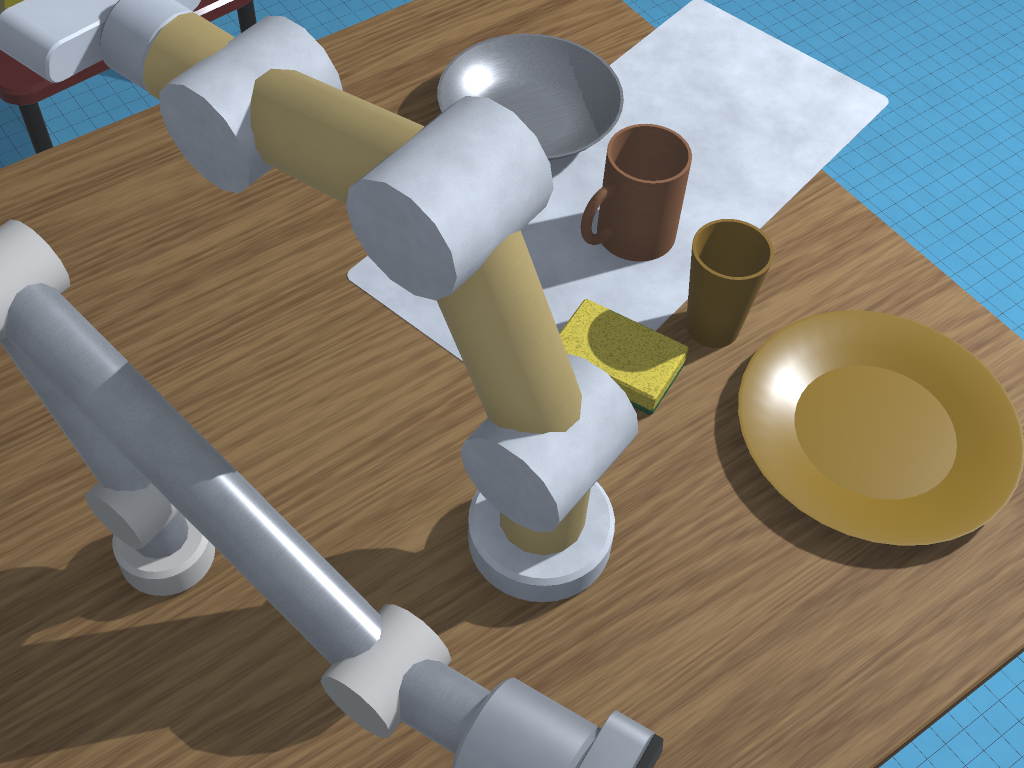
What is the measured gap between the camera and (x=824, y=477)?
1030 millimetres

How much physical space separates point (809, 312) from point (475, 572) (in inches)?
15.80

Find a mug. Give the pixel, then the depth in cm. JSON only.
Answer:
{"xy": [639, 204], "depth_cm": 110.8}

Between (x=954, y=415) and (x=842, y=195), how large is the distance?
269 millimetres

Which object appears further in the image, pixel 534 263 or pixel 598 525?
pixel 534 263

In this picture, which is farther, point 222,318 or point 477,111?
point 222,318

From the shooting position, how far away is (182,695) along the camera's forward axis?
2.974ft

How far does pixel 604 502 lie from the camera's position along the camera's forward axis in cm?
97.4

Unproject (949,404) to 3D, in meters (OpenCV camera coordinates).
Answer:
(0.375, 0.018, 1.077)

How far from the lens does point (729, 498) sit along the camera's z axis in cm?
102.1

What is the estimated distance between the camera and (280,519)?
2.523 feet

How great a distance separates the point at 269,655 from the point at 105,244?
1.467 feet

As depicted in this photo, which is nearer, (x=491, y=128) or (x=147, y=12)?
(x=491, y=128)

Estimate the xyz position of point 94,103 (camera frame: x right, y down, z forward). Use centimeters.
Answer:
(-82.2, -55.2, 247.3)

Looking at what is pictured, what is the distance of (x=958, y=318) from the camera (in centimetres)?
114.2

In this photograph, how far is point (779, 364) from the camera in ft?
3.56

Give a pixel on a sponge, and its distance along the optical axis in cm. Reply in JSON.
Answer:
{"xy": [625, 352], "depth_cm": 107.2}

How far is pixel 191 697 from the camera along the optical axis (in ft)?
2.97

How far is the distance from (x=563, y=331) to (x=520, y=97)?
1.066 feet
